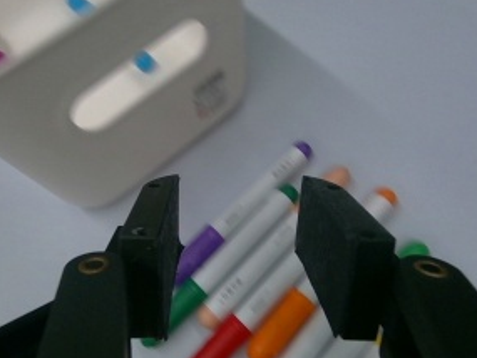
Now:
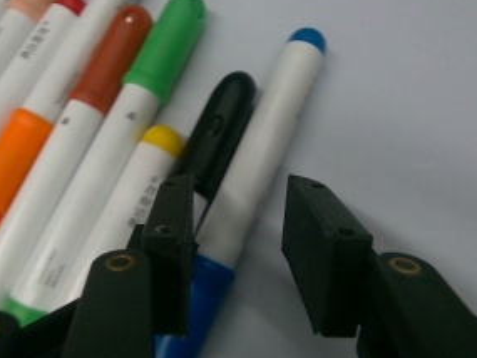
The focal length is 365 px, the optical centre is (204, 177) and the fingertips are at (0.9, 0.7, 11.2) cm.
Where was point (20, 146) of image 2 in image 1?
[293, 315]
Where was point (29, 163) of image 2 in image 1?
[296, 328]
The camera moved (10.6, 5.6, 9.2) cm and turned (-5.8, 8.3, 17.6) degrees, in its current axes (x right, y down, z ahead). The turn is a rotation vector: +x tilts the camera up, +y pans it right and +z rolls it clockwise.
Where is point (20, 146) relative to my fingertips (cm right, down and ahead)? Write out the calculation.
Match in image 1: (293, 315)
Lens distortion: small
Corrected for the turn = (293, 315) rotated by (5.8, -8.3, -17.6) degrees = (267, 248)
Parallax in x = 267 - 20 = 247 px
Pixels from centre = 267 - 204 = 63 px
Depth = (focal length × move right - pixels from centre × move ahead) / parallax = (365 × 10.6 - 63 × 9.2) / 247 = (3869 - 579.6) / 247 = 3289.4 / 247 = 13.3 cm
Right of the camera = (x - centre x) × depth / focal length = (20 - 204) × 13.3 / 365 = -6.7 cm
Down from the camera = (y - centre y) × depth / focal length = (146 - 177) × 13.3 / 365 = -1.1 cm
Offset = (right, down, depth) - fingertips = (-6.7, -1.1, 13.3) - (0.9, 0.7, 11.2) = (-7.6, -1.8, 2.1) cm
Would the fingertips close on that exact spot? no
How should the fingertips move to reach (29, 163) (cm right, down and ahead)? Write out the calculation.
Match in image 1: (296, 328)
Lens distortion: small
Corrected for the turn = (296, 328) rotated by (5.8, -8.3, -17.6) degrees = (273, 258)
Parallax in x = 273 - 29 = 244 px
Pixels from centre = 273 - 204 = 69 px
Depth = (focal length × move right - pixels from centre × move ahead) / parallax = (365 × 10.6 - 69 × 9.2) / 244 = (3869 - 634.8) / 244 = 3234.2 / 244 = 13.3 cm
Right of the camera = (x - centre x) × depth / focal length = (29 - 204) × 13.3 / 365 = -6.4 cm
Down from the camera = (y - centre y) × depth / focal length = (163 - 177) × 13.3 / 365 = -0.5 cm
Offset = (right, down, depth) - fingertips = (-6.4, -0.5, 13.3) - (0.9, 0.7, 11.2) = (-7.3, -1.2, 2.1) cm
Would the fingertips close on that exact spot? no
